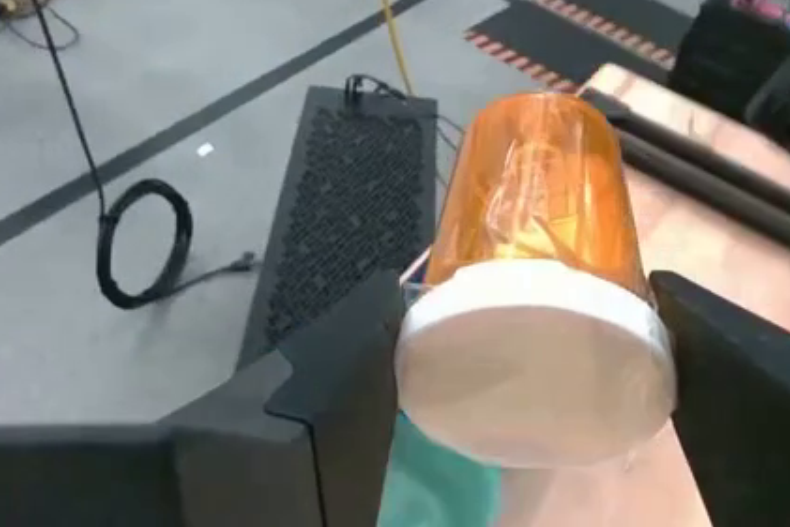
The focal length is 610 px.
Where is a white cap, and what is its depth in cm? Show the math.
Location: (535, 370)
Endpoints: (396, 362), (672, 362)
Span in pixels = 672 - 396 = 276 px
Physical span ≈ 4.0 cm
Distance from the camera = focal length × physical span / span in pixels = 610 × 4.0 / 276 = 8.8 cm
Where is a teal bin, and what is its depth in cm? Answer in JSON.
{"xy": [440, 488], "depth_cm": 39.7}
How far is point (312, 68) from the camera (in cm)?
205.7
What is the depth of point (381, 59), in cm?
216.5
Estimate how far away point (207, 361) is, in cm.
129.7
